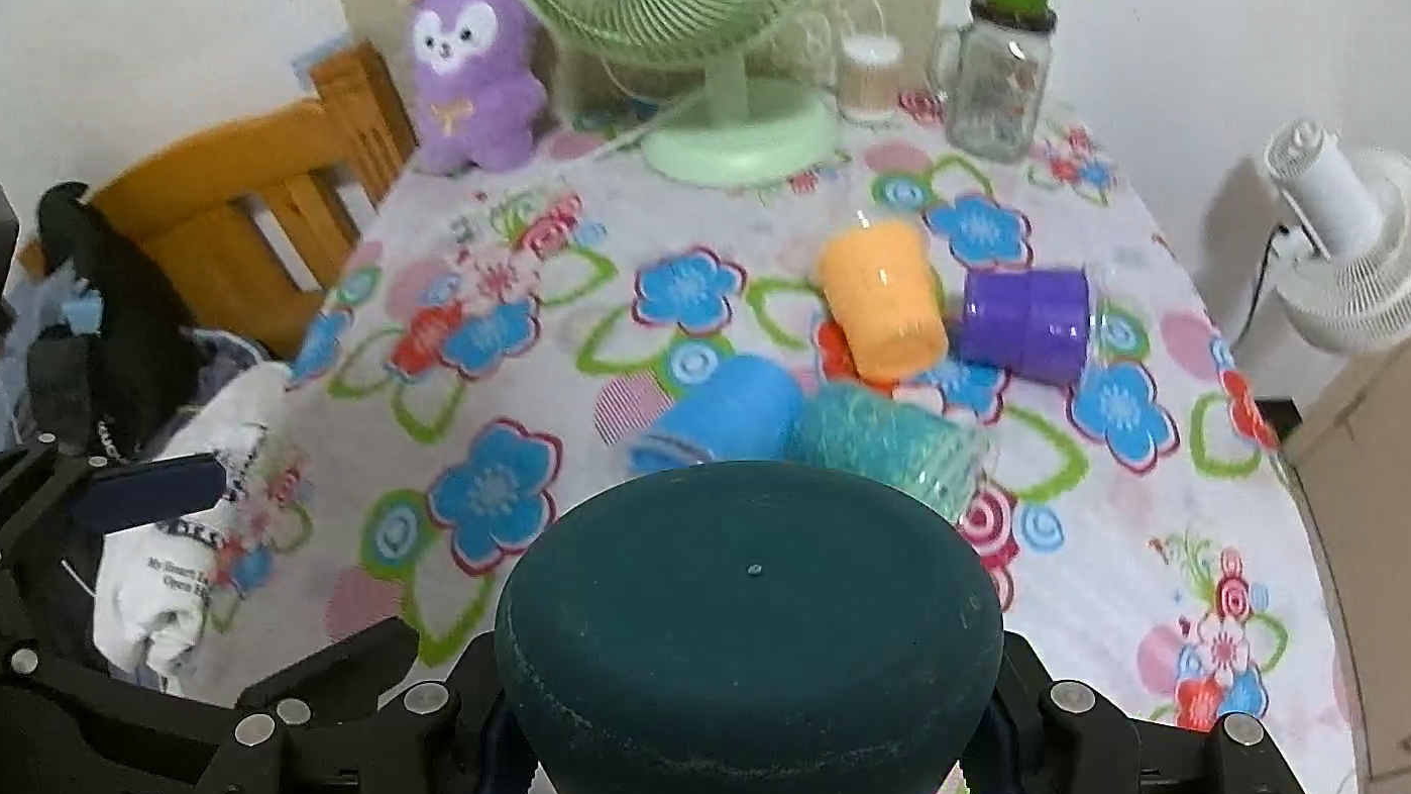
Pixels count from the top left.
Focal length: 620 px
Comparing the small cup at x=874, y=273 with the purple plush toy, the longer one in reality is the purple plush toy.
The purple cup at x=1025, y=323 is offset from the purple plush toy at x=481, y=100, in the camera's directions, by 390 mm right, 232 mm down and 155 mm back.
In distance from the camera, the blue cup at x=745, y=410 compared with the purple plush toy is closer.
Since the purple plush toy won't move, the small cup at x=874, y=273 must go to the left in the image to meet it.
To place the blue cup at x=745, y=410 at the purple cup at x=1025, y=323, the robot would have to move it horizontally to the right in the image.
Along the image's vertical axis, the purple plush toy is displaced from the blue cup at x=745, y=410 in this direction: up.
